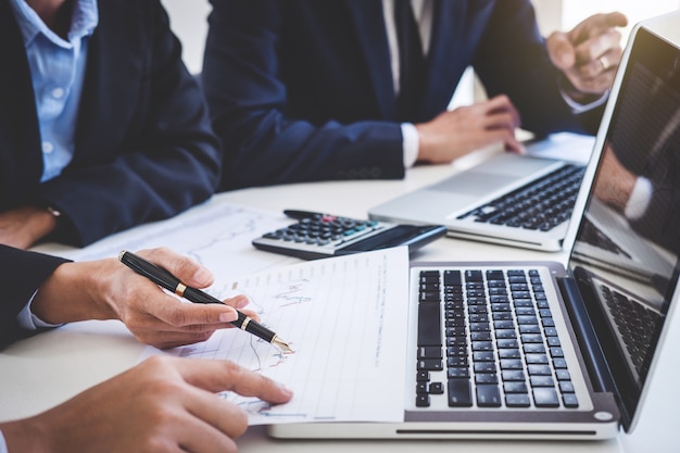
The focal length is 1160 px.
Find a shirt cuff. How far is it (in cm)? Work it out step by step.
Location: (583, 107)
Edge pixels: (566, 102), (606, 100)
Span in pixels = sqrt((606 - 566)^2 + (102 - 100)^2) = 40 px
Real span ≈ 5.3 cm
Depth = focal length * real span / span in pixels = 1160 * 5.3 / 40 = 153.7 cm
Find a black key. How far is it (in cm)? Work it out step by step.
Location: (429, 324)
Edge pixels: (429, 303), (429, 344)
Span in pixels = 344 - 303 = 41 px
Real span ≈ 3.1 cm
Depth = focal length * real span / span in pixels = 1160 * 3.1 / 41 = 87.7 cm
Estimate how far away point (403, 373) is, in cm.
80.3
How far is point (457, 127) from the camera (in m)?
1.47
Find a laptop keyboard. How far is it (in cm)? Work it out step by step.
Location: (489, 341)
Edge pixels: (419, 293), (578, 404)
Span in pixels = sqrt((578 - 419)^2 + (404 - 293)^2) = 194 px
Real span ≈ 14.0 cm
Depth = focal length * real span / span in pixels = 1160 * 14.0 / 194 = 83.7 cm
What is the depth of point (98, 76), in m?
1.23
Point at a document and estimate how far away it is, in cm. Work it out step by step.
Location: (324, 339)
Edge pixels: (148, 354), (406, 317)
Span in pixels = sqrt((406 - 148)^2 + (354 - 317)^2) = 261 px
Real span ≈ 19.7 cm
Depth = focal length * real span / span in pixels = 1160 * 19.7 / 261 = 87.6 cm
